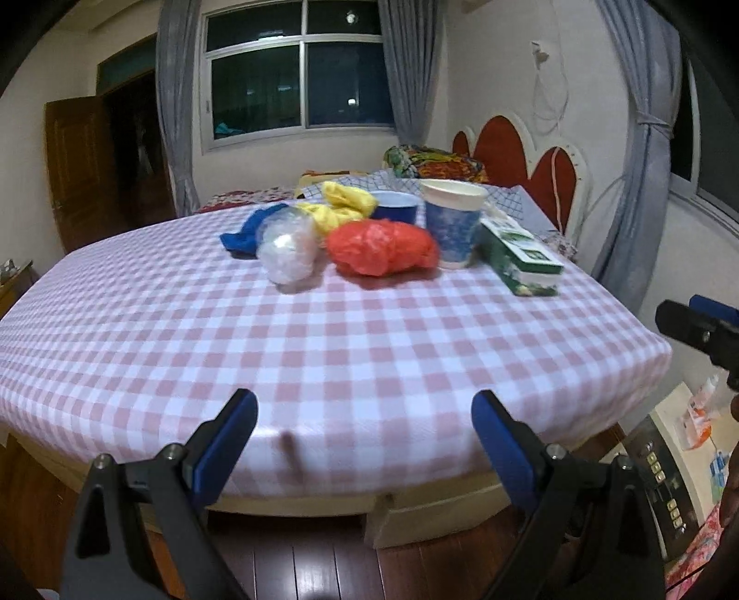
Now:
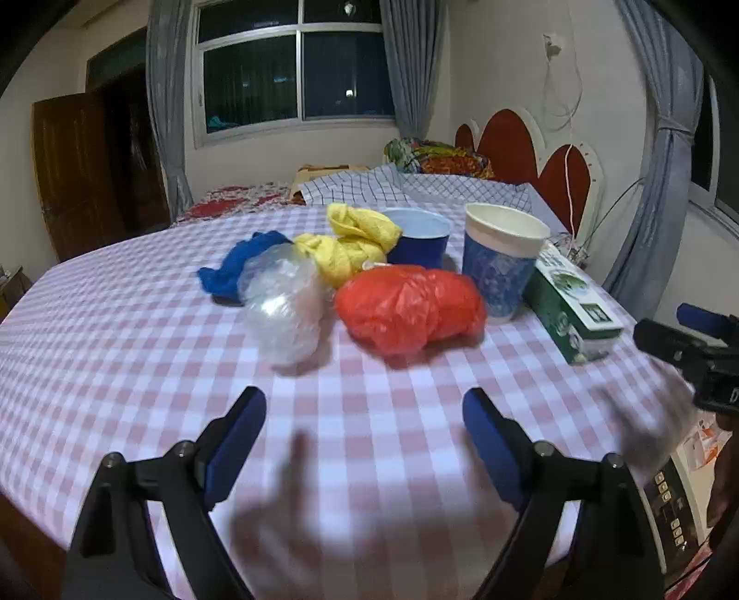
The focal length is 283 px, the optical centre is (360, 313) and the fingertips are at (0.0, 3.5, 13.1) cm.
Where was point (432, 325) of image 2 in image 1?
[392, 252]
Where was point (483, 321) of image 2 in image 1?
[437, 260]
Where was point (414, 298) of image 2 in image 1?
[378, 233]
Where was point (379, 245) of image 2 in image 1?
[361, 211]
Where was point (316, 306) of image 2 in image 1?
[312, 245]
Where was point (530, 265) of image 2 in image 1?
[473, 217]
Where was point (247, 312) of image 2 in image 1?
[262, 250]
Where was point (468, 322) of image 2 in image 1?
[422, 255]
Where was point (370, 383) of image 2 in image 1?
[348, 297]
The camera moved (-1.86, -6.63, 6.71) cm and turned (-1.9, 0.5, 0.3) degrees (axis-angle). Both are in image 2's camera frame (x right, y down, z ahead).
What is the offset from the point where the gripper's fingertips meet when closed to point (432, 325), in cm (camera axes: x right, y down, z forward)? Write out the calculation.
Match in image 1: (392, 252)
Lens distortion: small
With the camera's turn undone = (392, 252) rotated by (1.9, -0.5, -0.3) degrees = (389, 242)
Shift in y = 242 − 325 = -83 px
Pixels from centre = 242 − 313 = -71 px
Depth = (focal length × move down − pixels from centre × move ahead) / shift = (283 × (-6.63) − (-71) × 6.71) / (-83) = (-1876.29 − (-476.41)) / (-83) = -1399.88 / (-83) = 16.9 cm
Right of the camera = (x − centre x) × depth / focal length = (432 − 360) × 16.9 / 283 = 4.3 cm
Down from the camera = (y − centre y) × depth / focal length = (325 − 313) × 16.9 / 283 = 0.7 cm
Offset = (right, down, depth) − fingertips = (4.3, 0.7, 16.9) − (0.0, 3.5, 13.1) = (4.3, -2.8, 3.8) cm
Would closing now pinch that exact spot? no
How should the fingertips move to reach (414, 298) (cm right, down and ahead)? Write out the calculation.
Match in image 1: (378, 233)
Lens distortion: small
With the camera's turn undone = (378, 233) rotated by (1.9, -0.5, -0.3) degrees = (375, 223)
Shift in y = 223 − 298 = -75 px
Pixels from centre = 223 − 313 = -90 px
Depth = (focal length × move down − pixels from centre × move ahead) / shift = (283 × (-6.63) − (-90) × 6.71) / (-75) = (-1876.29 − (-603.9)) / (-75) = -1272.39 / (-75) = 17.0 cm
Right of the camera = (x − centre x) × depth / focal length = (414 − 360) × 17.0 / 283 = 3.2 cm
Down from the camera = (y − centre y) × depth / focal length = (298 − 313) × 17.0 / 283 = -0.9 cm
Offset = (right, down, depth) − fingertips = (3.2, -0.9, 17.0) − (0.0, 3.5, 13.1) = (3.2, -4.4, 3.9) cm
Would closing now pinch that exact spot? no
